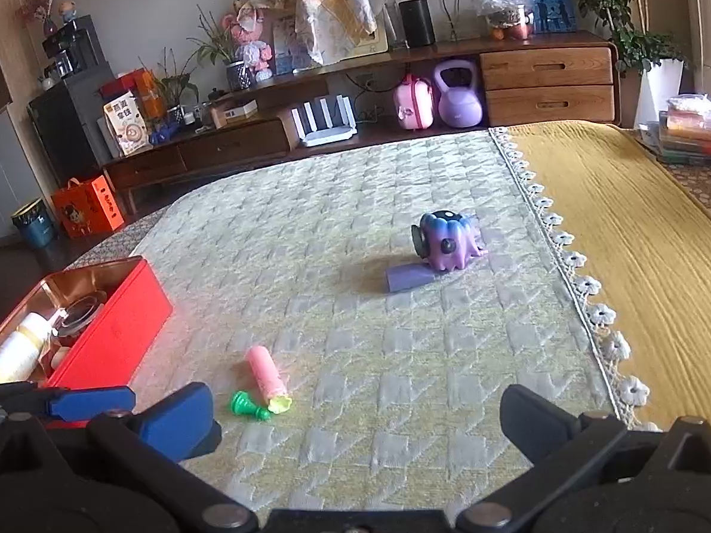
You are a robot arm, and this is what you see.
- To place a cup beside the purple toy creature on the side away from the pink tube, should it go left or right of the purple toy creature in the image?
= right
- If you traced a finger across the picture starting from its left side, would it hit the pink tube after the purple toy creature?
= no
